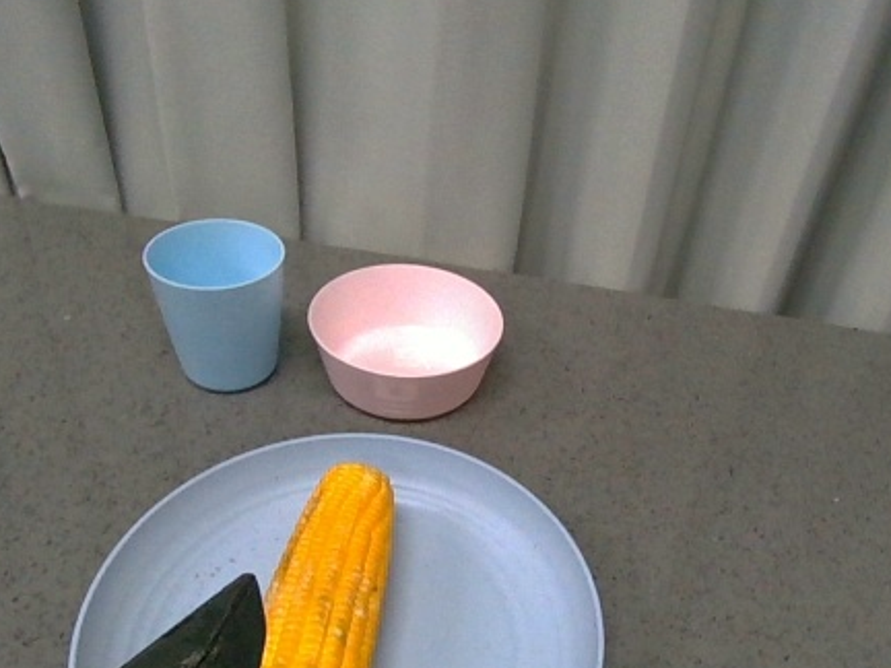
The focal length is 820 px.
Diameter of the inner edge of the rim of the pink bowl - 113 millimeters
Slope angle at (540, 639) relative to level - 23°
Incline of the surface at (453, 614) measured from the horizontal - 2°
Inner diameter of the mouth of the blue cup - 72 millimeters
